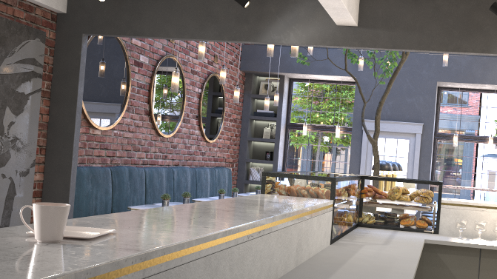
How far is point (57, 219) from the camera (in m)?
1.73
